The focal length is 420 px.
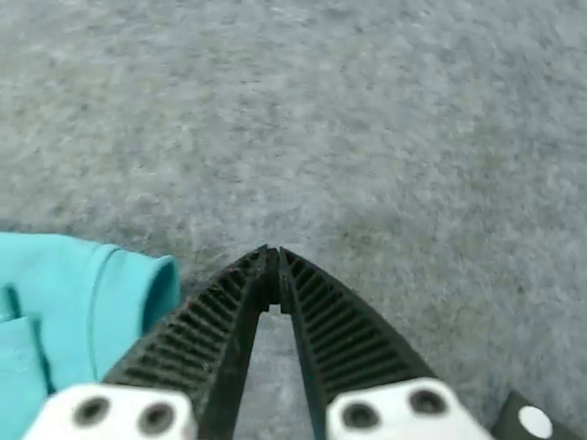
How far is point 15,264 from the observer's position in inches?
6.29

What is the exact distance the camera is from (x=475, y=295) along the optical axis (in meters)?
0.173

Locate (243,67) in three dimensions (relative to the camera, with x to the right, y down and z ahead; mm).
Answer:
(-20, -66, 188)

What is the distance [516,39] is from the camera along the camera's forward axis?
0.202m

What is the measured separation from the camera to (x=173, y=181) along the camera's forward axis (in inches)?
6.89

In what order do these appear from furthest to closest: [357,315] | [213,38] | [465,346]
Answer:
[213,38] > [465,346] > [357,315]

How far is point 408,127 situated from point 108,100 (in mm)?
132

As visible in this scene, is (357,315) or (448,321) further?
(448,321)

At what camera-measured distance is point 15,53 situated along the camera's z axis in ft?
0.604

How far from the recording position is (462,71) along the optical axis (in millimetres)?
196

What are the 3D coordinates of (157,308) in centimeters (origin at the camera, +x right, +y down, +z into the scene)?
(-5.0, 3.6, 15.8)

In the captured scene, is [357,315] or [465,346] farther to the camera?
[465,346]

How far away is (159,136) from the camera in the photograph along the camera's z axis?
0.586 ft

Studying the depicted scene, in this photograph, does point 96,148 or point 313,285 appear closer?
point 313,285

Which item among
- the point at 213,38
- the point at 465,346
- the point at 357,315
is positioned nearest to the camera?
the point at 357,315

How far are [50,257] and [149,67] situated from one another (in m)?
0.090

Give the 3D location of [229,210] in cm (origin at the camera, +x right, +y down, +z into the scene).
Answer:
(-2.5, -0.1, 17.4)

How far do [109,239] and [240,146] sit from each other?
0.217ft

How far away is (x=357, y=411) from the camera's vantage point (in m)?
0.075

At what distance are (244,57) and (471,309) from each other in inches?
5.77

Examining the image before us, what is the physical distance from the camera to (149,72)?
0.605 feet

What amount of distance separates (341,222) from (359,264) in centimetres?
1.9

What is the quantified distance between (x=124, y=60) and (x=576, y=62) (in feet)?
0.699
